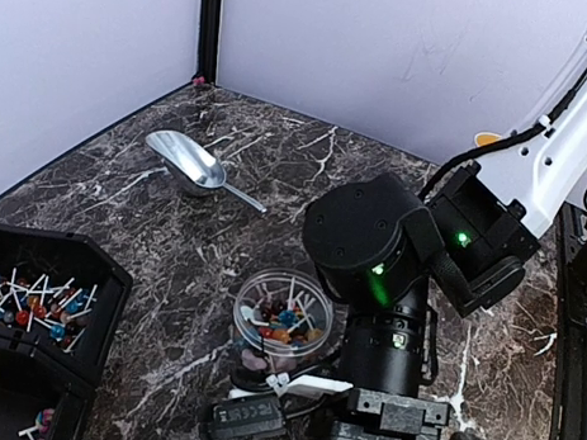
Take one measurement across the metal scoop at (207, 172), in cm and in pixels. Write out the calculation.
Actual span: about 5.5 cm
Endpoints: (188, 192), (218, 161)
Span in pixels = sqrt((218 - 188)^2 + (192 - 161)^2) = 43 px
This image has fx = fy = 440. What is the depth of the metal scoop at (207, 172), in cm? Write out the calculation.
Depth = focal length * actual span / span in pixels = 440 * 5.5 / 43 = 56.3 cm
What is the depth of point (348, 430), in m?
0.23
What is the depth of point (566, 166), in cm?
23.4
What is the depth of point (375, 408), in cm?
21.6
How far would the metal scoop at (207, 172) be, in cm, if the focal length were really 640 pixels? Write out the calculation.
Depth = focal length * actual span / span in pixels = 640 * 5.5 / 43 = 81.9 cm
